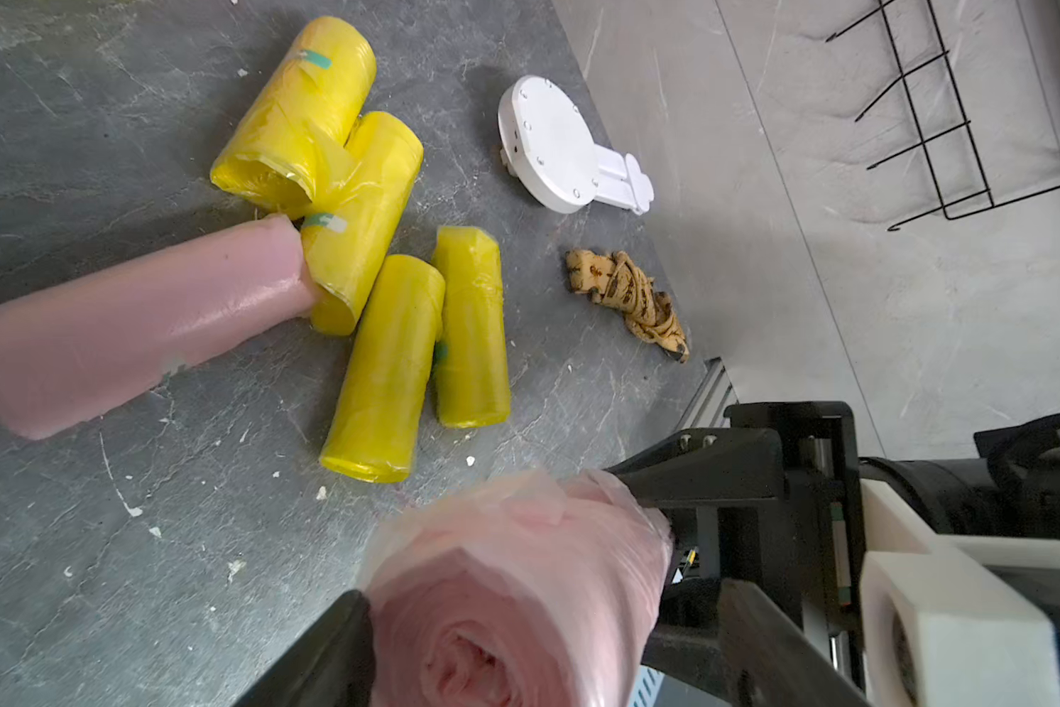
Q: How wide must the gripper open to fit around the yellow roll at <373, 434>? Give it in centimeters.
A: About 4.7 cm across.
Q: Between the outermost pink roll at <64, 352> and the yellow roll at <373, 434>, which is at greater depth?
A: The farther one is the yellow roll.
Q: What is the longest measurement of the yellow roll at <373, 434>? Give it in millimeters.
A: My estimate is 136 mm.
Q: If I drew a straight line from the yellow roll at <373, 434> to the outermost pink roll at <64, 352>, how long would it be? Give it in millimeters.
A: About 130 mm apart.
